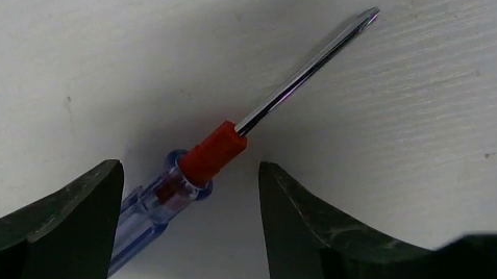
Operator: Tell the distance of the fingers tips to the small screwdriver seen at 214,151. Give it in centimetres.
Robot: 1.8 centimetres
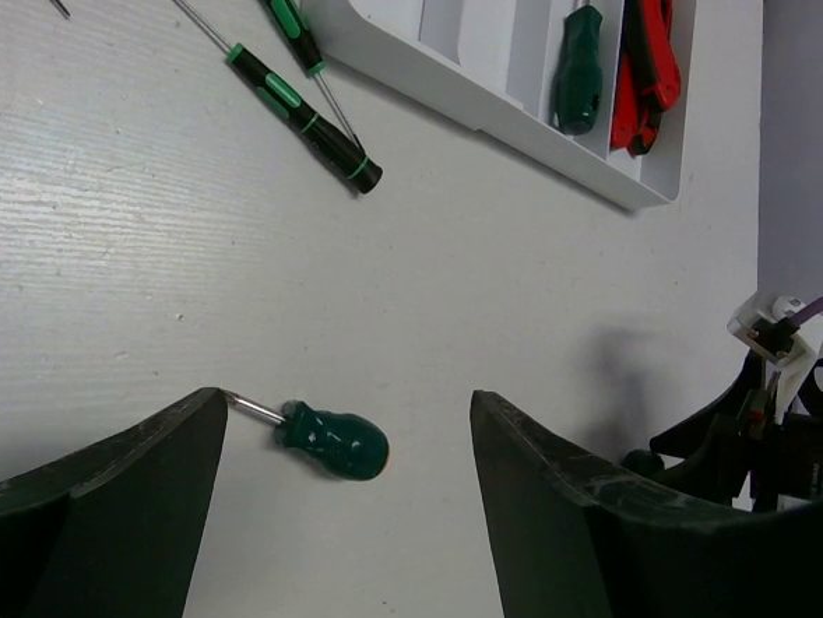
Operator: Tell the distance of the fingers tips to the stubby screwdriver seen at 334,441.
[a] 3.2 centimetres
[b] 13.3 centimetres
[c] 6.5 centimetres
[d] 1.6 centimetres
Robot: b
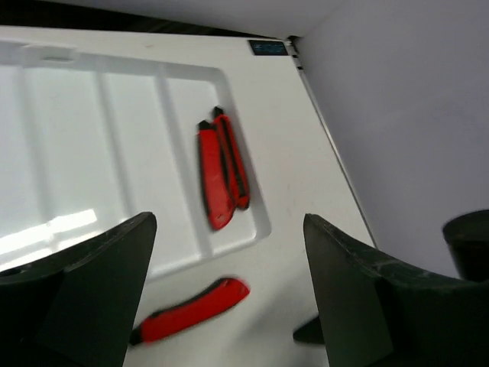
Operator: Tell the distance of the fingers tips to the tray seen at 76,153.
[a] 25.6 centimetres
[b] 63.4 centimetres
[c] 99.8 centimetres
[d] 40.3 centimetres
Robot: a
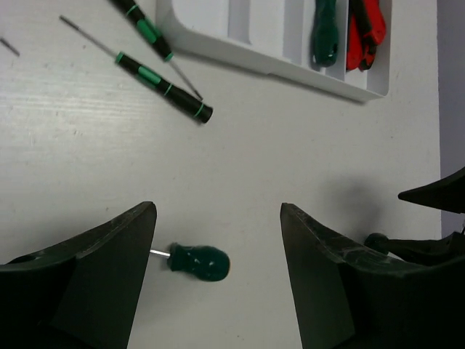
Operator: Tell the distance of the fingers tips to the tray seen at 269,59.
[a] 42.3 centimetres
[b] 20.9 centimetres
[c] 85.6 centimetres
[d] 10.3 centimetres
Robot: b
